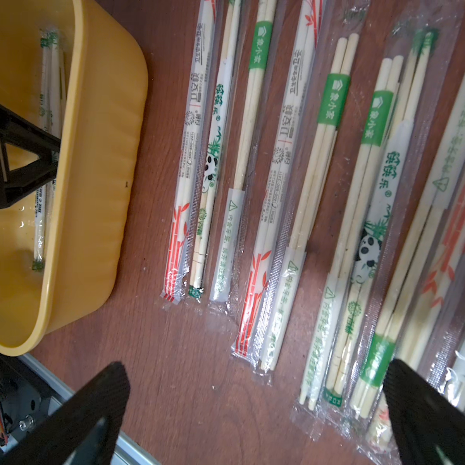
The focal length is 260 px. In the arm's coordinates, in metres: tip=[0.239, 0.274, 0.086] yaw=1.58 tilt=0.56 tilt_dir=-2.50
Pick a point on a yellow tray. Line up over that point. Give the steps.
Yellow tray: at (10, 302)
Going straight down, the gripper lands at: (303, 312)
Error right in the image ~ -0.249 m
Error up in the image ~ -0.013 m, ignoring height (the point only appears above the landing spot because of the viewpoint)
Image right, in the arm's axes = (cos(yaw), sin(yaw)) = (cos(1.58), sin(1.58)) = (-0.009, 1.000)
Image up, in the arm's axes = (-sin(yaw), cos(yaw)) = (-1.000, -0.009)
Move = error right * image right + error up * image up = -0.249 * (-0.009, 1.000) + (-0.013) * (-1.000, -0.009) = (0.015, -0.249) m
Target = tip + move = (0.239, 0.274) + (0.015, -0.249) = (0.254, 0.025) m
Distance to move = sqrt(0.015**2 + (-0.249)**2) = 0.249 m
Lined up already (within 0.02 m)? 0.249 >= 0.02, so no
